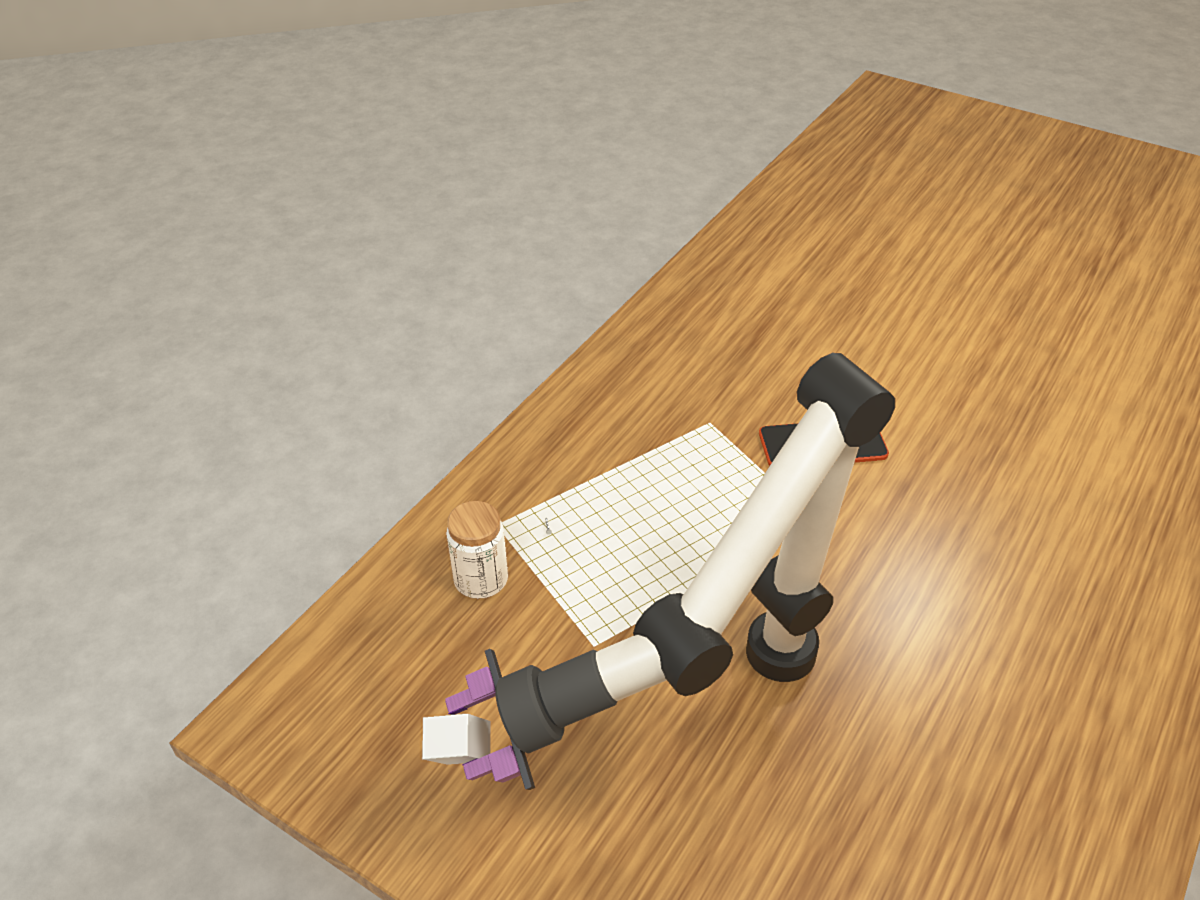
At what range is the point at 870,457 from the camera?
1428 millimetres

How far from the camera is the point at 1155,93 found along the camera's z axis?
11.355ft

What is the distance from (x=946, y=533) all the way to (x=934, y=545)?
0.088ft

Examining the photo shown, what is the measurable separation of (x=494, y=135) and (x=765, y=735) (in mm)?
2519

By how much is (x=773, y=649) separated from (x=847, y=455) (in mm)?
285

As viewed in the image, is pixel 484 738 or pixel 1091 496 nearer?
pixel 484 738

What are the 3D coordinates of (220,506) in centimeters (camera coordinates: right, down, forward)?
(-75.9, 11.3, 221.9)

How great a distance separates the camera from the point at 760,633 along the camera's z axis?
119.6 cm

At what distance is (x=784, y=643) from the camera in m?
1.17

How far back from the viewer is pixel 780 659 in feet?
3.84

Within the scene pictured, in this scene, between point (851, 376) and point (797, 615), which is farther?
point (797, 615)

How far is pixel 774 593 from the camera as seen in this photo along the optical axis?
3.690ft

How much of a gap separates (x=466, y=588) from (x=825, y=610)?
40.3 cm

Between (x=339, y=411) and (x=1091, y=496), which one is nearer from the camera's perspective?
(x=1091, y=496)

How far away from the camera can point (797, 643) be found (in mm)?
1171

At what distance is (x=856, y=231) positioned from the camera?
5.957ft

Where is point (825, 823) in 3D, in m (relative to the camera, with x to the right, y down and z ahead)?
(0.219, 0.363, 1.077)
